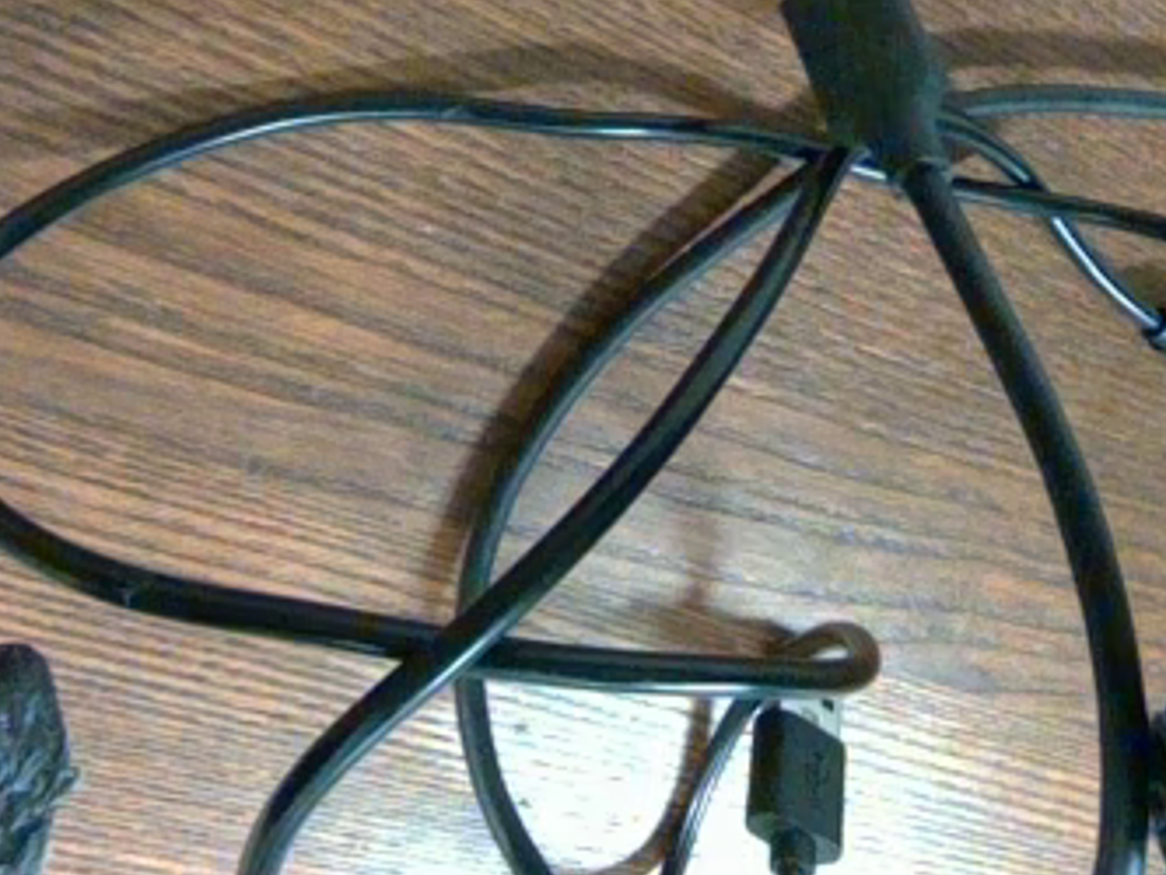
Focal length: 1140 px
### What does the small plug located at column 796, row 789 measure lengthwise? Roughly is fine.
25mm

### What depth does the camera see the small plug located at column 796, row 789 at? Roughly is fine.
173mm

